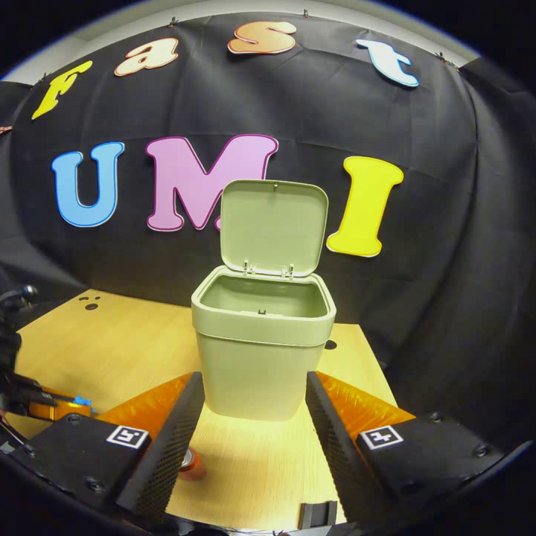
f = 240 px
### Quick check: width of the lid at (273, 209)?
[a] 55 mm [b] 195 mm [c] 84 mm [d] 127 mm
b

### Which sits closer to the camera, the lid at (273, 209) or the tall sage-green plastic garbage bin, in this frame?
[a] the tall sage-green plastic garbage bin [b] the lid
b

